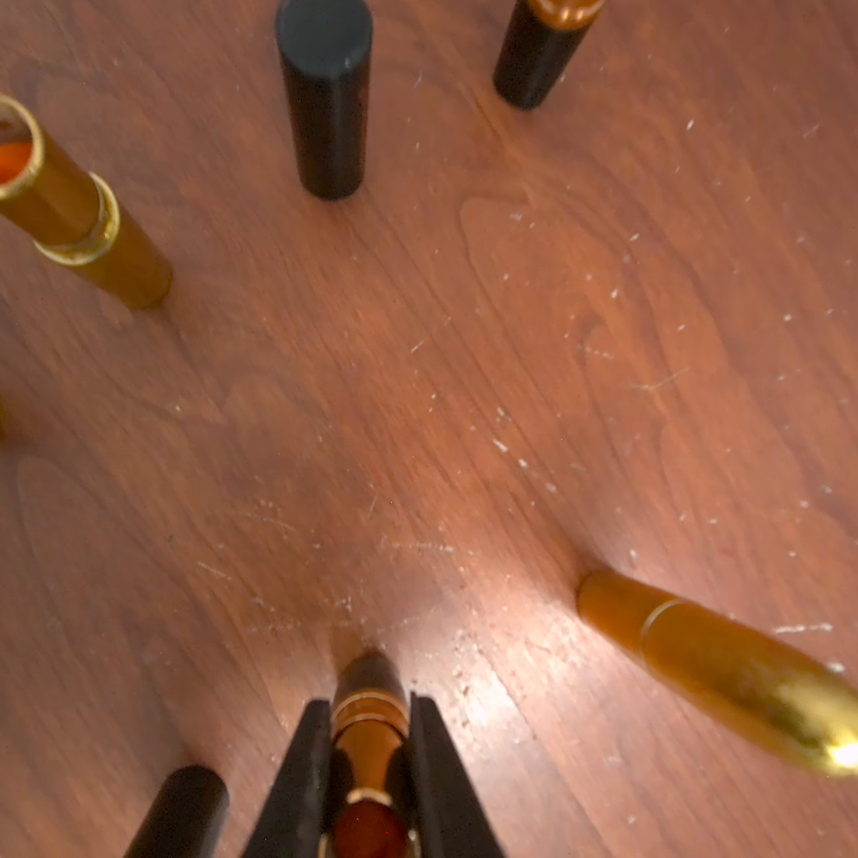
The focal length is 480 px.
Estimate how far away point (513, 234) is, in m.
0.146
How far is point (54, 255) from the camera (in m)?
0.106
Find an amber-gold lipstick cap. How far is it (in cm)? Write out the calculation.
Position in the image: (58, 201)
Opposite edges: (30, 236), (85, 172)
Size in pixels = √((85 - 30)² + (236 - 172)²) = 84 px
Physical size ≈ 1.6 cm
Distance = focal length · physical size / size in pixels = 480 · 1.6 / 84 = 9.1 cm
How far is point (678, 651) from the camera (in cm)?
10.3
